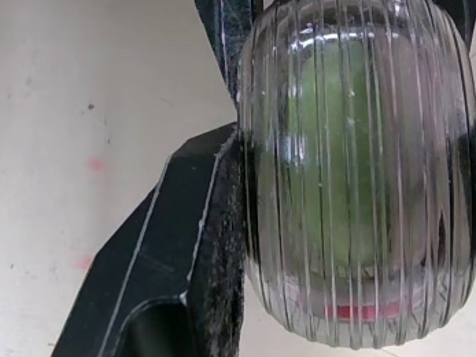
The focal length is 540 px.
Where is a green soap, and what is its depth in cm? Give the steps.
Location: (336, 132)
Opposite edges: (325, 44), (342, 268)
Apparent span = √((342 − 325)² + (268 − 44)²) = 225 px
Real span ≈ 3.7 cm
Distance = focal length × real span / apparent span = 540 × 3.7 / 225 = 8.9 cm
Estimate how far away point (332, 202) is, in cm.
8.6
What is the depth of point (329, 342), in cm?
9.2
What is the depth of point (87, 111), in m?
0.202
